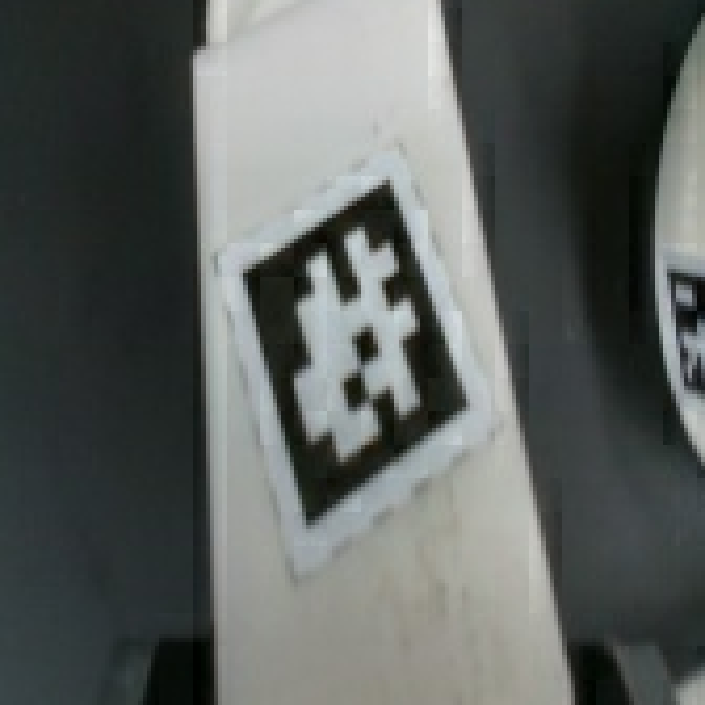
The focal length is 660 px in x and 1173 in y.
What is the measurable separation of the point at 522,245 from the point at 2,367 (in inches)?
5.40

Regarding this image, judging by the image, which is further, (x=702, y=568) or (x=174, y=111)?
(x=702, y=568)

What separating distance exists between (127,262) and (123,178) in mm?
12

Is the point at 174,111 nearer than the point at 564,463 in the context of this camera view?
Yes

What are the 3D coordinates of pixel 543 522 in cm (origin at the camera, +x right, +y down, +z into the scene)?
(5.4, 2.7, 18.9)

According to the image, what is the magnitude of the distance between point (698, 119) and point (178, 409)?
0.14 m

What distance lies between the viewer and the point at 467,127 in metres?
0.18

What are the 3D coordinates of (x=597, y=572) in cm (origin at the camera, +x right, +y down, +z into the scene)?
(7.0, 3.5, 19.2)

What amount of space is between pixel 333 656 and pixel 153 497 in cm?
11.5

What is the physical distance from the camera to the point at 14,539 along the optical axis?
16.9cm

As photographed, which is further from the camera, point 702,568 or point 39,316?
point 702,568

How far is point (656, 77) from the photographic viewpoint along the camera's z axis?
184mm

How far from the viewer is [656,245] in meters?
0.18

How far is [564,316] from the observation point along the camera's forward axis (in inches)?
7.30

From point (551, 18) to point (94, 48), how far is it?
0.12m

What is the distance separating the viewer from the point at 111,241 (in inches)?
6.59

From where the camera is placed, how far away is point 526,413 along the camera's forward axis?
18.6cm

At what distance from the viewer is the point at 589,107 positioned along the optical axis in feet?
0.60

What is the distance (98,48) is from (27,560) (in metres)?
0.08

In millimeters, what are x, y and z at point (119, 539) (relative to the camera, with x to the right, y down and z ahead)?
(-61, 28, 173)

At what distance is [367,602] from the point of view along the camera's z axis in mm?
71
